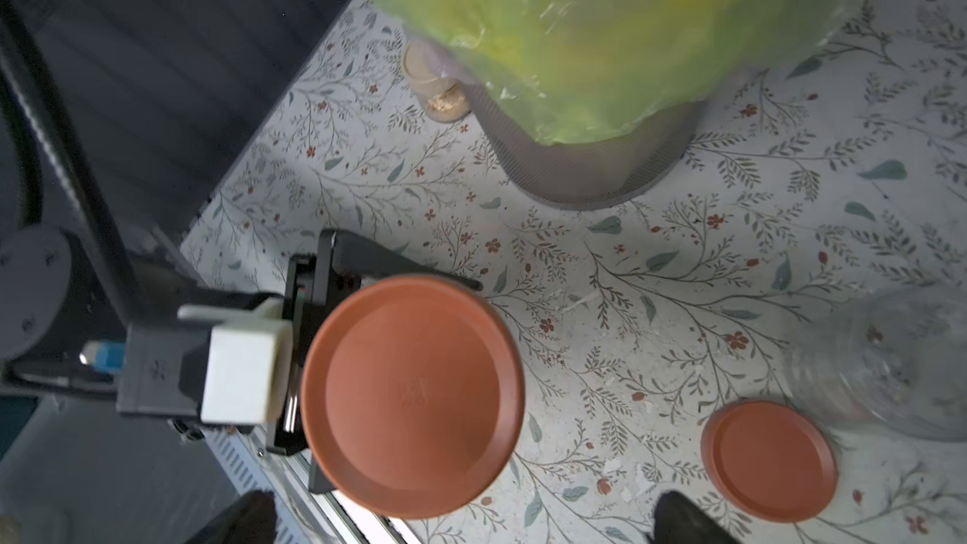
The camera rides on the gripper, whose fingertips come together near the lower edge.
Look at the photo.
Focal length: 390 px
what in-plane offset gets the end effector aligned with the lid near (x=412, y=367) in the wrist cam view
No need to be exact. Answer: 2 cm left; 0 cm up
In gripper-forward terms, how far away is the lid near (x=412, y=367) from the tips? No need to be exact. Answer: About 5 cm
